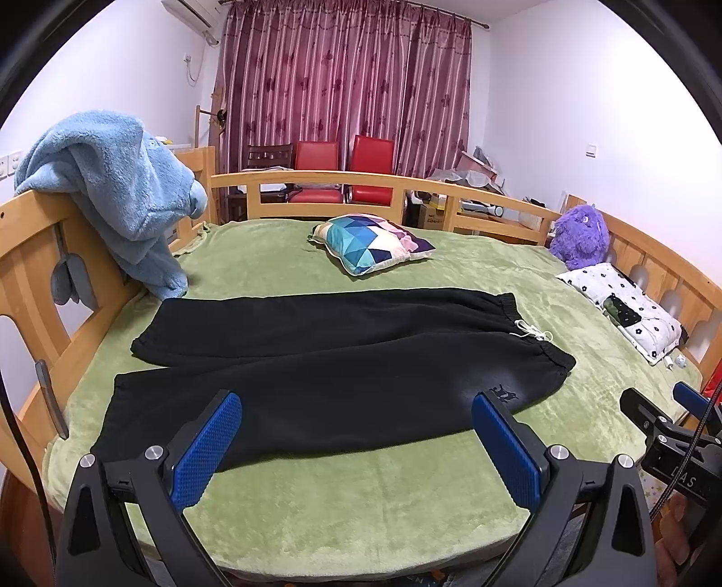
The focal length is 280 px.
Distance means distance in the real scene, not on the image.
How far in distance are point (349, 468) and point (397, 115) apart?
257.9cm

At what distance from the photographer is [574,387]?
0.47m

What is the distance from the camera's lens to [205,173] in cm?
96.2

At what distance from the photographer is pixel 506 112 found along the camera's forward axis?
5.670ft

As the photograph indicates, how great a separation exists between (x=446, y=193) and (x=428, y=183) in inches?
4.10

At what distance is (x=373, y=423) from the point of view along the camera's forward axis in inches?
15.19

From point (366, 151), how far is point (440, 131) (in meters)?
0.80

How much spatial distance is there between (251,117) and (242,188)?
0.79 m

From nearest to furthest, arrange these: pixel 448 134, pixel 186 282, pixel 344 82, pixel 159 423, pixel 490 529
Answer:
pixel 490 529, pixel 159 423, pixel 186 282, pixel 344 82, pixel 448 134

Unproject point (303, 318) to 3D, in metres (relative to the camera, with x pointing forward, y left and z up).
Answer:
(0.599, 0.114, -0.008)

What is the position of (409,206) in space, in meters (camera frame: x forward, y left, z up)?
(1.974, -0.406, 0.819)

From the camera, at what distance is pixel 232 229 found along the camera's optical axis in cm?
106.2

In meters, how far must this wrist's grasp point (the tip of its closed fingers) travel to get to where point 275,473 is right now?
0.27

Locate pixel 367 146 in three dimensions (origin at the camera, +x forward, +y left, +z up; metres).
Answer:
(1.987, -0.092, 1.379)

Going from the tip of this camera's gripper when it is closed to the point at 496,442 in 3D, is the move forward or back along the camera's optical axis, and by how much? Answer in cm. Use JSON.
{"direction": "back", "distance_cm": 3.9}

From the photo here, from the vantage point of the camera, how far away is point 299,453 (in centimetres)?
33.8

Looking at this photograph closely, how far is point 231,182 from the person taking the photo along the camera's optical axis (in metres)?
1.03

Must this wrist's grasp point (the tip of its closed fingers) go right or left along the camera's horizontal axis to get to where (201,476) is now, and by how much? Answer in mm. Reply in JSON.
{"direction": "left", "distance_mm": 54}

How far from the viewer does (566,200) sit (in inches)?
50.79

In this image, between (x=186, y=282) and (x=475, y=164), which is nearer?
(x=186, y=282)

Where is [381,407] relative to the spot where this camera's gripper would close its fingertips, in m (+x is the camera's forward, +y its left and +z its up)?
(0.280, -0.039, -0.107)

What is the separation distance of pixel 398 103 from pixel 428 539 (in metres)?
2.71

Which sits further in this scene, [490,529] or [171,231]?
[171,231]

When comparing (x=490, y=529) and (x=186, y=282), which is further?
(x=186, y=282)

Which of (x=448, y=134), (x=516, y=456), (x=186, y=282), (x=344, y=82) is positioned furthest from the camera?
(x=448, y=134)

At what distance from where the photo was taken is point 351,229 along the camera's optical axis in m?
0.87

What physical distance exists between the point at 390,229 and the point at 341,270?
24.1 centimetres
